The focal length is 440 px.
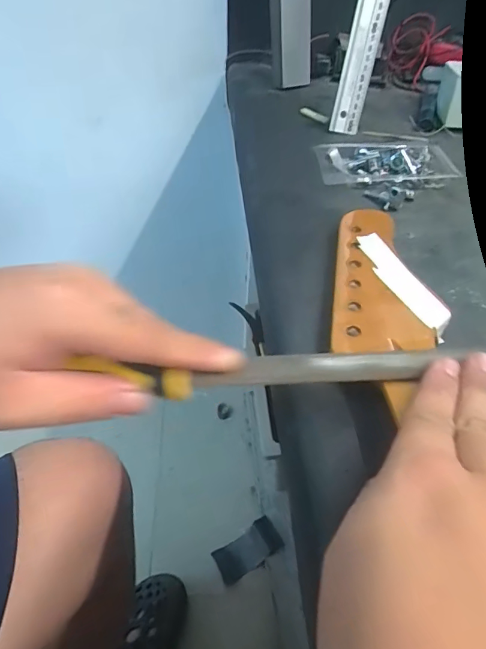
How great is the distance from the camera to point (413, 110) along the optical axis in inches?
23.73

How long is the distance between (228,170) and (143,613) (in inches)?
34.12

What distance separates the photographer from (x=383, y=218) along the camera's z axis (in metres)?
0.380

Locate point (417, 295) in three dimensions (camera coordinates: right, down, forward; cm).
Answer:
(12.0, -2.0, 30.5)

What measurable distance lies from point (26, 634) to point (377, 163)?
568 mm

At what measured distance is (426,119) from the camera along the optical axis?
54.8cm

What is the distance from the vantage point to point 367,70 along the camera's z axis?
51.7 centimetres

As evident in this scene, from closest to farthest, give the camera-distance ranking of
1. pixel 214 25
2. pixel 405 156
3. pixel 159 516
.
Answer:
pixel 405 156
pixel 214 25
pixel 159 516

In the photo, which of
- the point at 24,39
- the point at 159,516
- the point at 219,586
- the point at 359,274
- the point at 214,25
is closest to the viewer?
the point at 359,274

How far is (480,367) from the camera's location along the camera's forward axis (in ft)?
0.735

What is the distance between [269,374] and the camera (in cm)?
23.6

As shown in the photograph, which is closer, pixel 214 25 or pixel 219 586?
pixel 214 25

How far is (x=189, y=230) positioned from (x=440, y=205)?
0.702m

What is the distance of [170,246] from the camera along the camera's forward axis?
1.061m

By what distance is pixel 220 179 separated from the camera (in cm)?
95.8

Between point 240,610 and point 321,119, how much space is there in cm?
84.6

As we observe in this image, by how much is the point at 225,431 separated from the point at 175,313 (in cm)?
32.5

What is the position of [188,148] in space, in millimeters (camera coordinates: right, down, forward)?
(-107, -344, 864)

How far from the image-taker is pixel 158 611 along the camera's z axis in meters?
0.784

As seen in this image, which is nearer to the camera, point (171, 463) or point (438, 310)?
point (438, 310)

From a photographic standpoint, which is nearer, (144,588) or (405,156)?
(405,156)

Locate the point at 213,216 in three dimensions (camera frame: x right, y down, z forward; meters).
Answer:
(-0.069, -0.252, 1.029)

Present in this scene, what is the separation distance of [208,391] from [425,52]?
0.848 m
